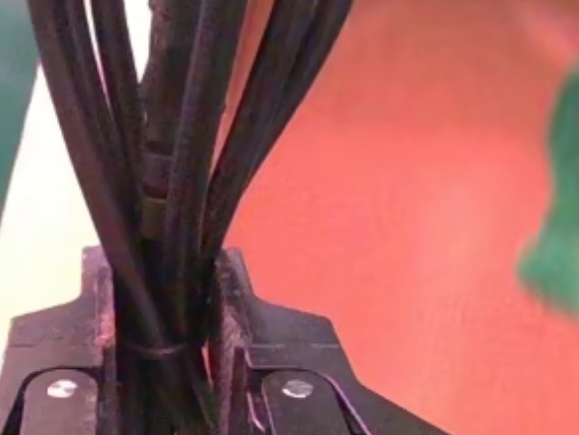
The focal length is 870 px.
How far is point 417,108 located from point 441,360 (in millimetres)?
90

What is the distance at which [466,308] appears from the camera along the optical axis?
315 millimetres

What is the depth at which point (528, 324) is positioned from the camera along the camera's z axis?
0.306 m

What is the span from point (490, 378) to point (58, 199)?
0.196m

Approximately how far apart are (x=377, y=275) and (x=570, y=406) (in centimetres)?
7.6

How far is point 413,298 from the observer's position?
32.2 cm

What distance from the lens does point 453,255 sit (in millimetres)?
318

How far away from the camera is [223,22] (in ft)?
0.446

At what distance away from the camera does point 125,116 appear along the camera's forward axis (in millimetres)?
146

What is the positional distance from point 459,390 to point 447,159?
0.264ft

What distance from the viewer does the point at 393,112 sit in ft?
1.091

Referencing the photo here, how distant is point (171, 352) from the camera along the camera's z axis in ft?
0.492

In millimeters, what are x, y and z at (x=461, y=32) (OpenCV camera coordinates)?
(58, -64, 326)

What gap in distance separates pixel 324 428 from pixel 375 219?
0.221 m

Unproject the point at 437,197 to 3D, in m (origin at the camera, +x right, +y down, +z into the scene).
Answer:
(0.050, -0.007, 0.323)

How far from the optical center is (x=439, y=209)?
1.058ft

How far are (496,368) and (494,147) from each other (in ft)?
0.247

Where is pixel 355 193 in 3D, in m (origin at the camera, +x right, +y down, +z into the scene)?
(0.023, -0.008, 0.334)
